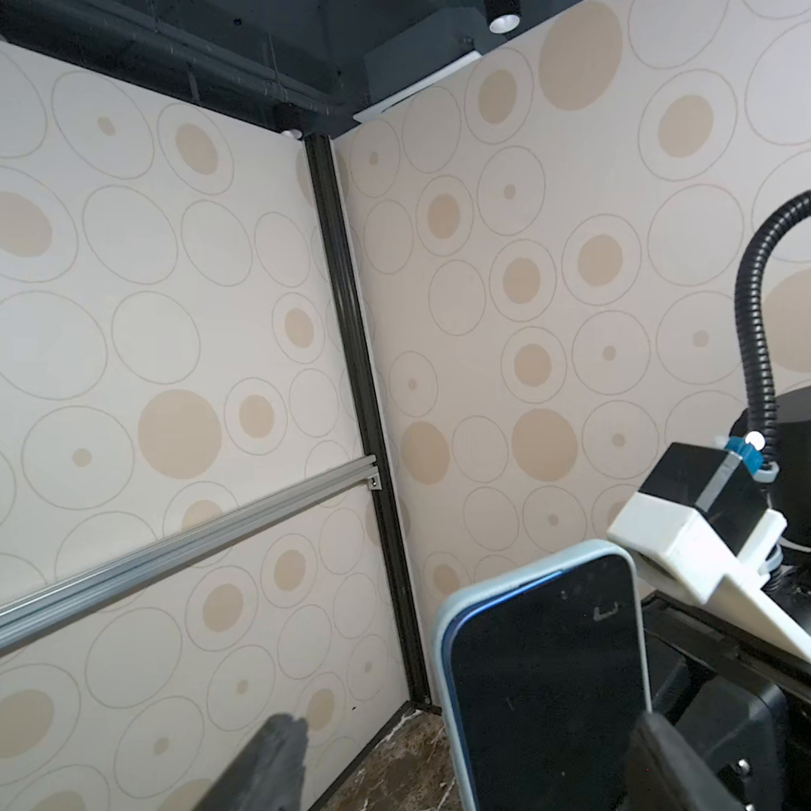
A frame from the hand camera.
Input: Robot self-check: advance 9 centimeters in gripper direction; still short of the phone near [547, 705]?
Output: no
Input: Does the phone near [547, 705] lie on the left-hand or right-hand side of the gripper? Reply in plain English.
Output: right
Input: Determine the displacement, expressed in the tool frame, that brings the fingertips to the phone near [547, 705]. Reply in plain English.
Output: Go 2.9 centimeters right, 5.7 centimeters down and 5.3 centimeters forward.
